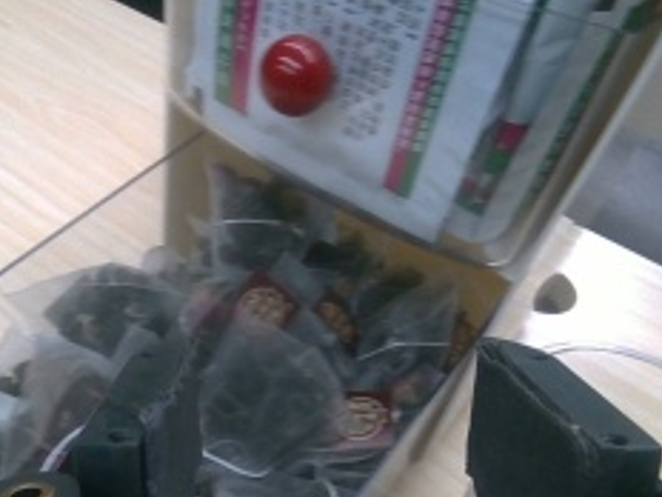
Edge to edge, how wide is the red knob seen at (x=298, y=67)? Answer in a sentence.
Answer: The red knob seen at (x=298, y=67) is approximately 1.6cm in width.
